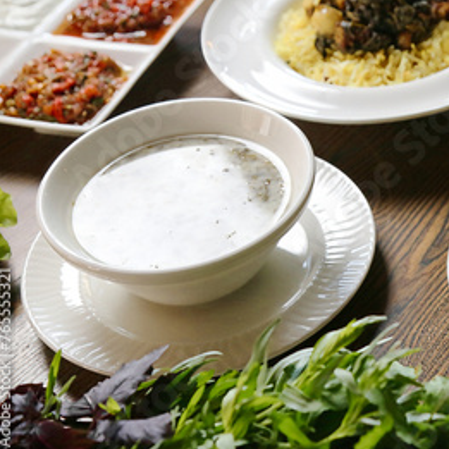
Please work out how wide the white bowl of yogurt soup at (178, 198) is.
16.6 centimeters

